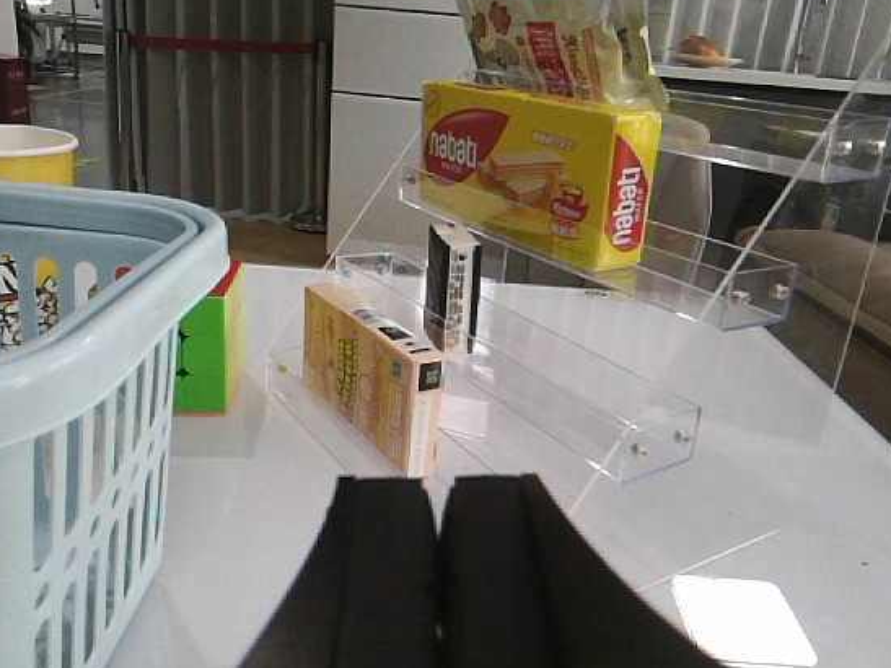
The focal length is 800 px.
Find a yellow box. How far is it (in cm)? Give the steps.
Location: (546, 171)
Opposite edges: (523, 243), (544, 96)
Size in pixels = √((544 - 523)² + (243 - 96)²) = 148 px
Physical size ≈ 9.1 cm
Depth = focal length × physical size / size in pixels = 800 × 9.1 / 148 = 49.2 cm
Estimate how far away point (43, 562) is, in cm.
25.5
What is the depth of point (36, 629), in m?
0.261
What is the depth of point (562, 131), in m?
0.470
